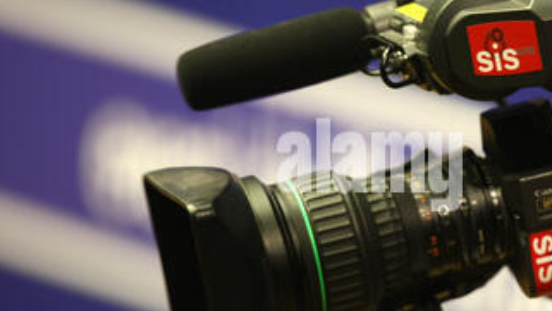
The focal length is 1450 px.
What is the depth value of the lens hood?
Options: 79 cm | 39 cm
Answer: 79 cm
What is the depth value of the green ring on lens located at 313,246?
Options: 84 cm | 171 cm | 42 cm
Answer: 84 cm
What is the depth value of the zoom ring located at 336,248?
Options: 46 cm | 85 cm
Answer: 85 cm
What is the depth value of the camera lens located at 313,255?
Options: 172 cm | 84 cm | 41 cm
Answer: 84 cm
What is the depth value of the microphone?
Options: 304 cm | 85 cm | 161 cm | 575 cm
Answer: 85 cm
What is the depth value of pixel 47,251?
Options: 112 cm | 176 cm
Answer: 112 cm
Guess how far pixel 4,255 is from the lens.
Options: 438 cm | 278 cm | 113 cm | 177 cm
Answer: 113 cm
